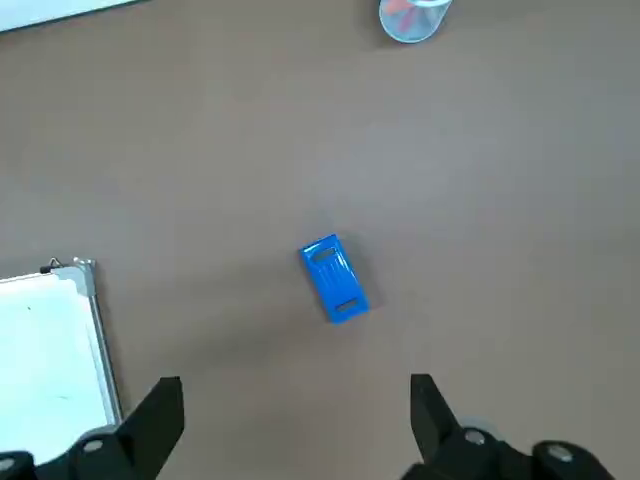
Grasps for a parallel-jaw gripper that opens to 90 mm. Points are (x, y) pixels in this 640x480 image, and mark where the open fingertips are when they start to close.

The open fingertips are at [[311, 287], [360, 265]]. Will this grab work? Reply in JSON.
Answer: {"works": true}

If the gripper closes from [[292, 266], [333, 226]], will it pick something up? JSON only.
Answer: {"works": false, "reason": "off_balance"}

